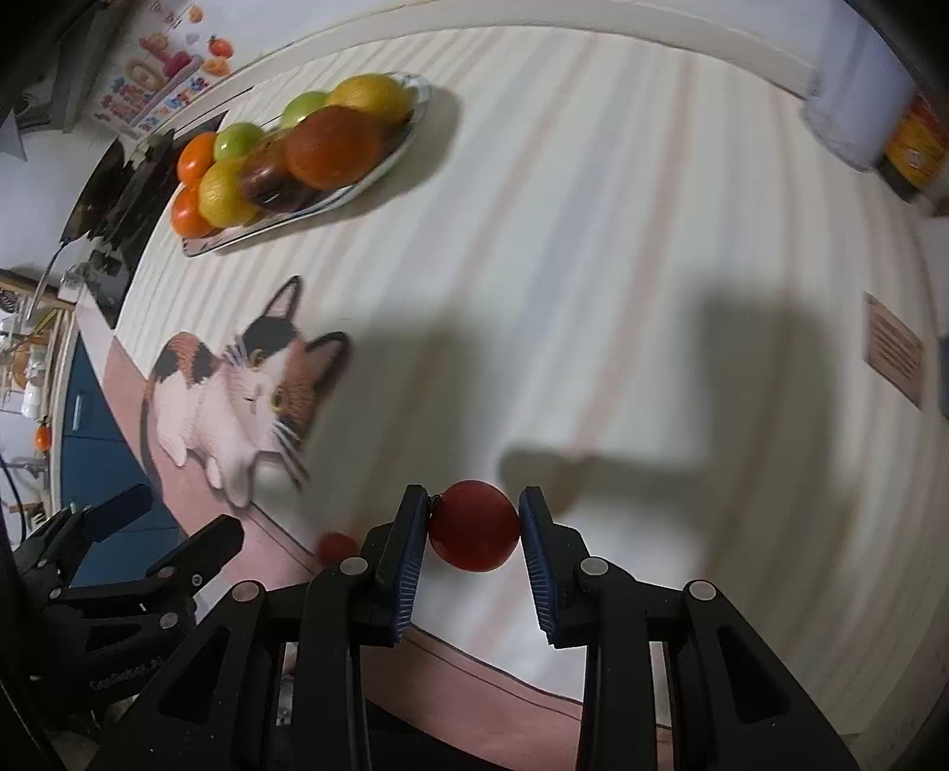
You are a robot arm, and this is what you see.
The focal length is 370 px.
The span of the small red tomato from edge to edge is 3 cm.
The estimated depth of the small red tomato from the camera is 11 cm.
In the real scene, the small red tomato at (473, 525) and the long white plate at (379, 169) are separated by 20 cm, point to point.
